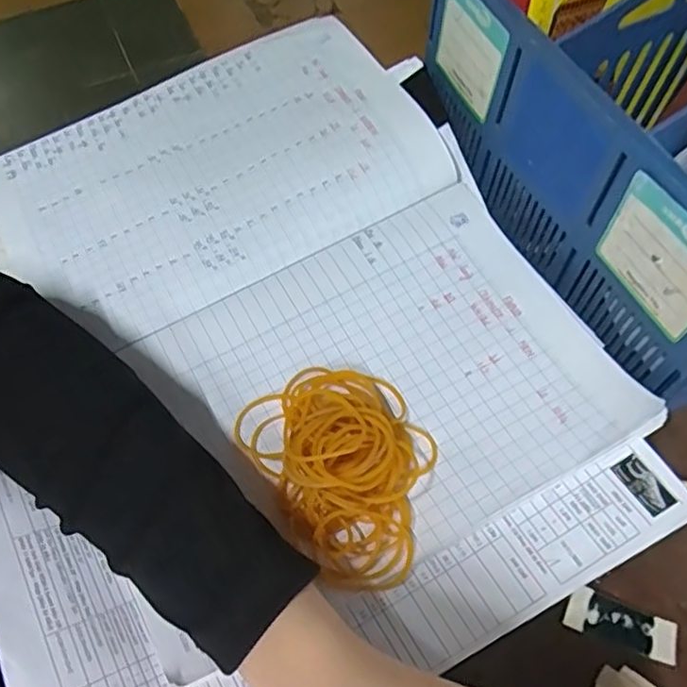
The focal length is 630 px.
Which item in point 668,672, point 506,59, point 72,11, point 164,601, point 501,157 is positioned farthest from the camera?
point 72,11

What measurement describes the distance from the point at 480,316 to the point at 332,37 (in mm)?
204

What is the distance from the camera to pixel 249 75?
1.311ft

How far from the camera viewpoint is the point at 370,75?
38.5 cm

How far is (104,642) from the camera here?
0.820 feet

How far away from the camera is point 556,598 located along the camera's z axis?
27.0 centimetres

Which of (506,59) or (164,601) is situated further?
(506,59)

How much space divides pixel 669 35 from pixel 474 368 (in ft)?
0.641

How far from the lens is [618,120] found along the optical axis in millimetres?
281

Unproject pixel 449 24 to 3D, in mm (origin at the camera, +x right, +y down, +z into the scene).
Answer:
(56, -171, 355)

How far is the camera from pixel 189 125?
0.381 m

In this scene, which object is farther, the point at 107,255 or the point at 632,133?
the point at 107,255

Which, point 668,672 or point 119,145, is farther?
point 119,145

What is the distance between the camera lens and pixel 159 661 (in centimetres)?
24.8

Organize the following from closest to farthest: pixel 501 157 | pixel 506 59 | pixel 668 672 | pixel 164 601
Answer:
pixel 164 601
pixel 668 672
pixel 506 59
pixel 501 157

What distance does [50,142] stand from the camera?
0.382m

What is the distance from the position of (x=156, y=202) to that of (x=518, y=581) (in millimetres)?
272

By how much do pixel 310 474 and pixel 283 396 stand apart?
51mm

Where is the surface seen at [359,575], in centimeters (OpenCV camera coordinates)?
(0.7, 10.3, 27.3)

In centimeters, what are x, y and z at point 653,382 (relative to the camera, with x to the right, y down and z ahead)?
(14.7, 1.9, 31.0)

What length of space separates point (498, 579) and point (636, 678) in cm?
6.9

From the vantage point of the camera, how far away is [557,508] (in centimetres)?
28.9

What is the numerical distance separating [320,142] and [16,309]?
0.619 feet
